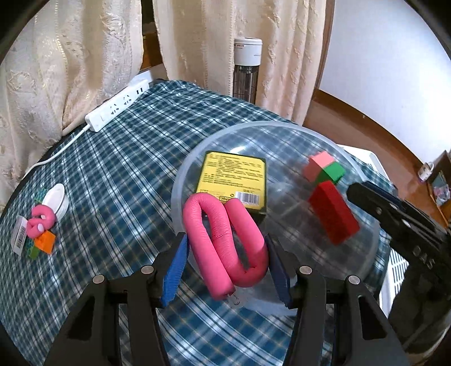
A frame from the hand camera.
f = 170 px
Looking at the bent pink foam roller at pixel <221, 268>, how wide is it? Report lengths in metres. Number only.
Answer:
0.045
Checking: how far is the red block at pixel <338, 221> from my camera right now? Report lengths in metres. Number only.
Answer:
0.142
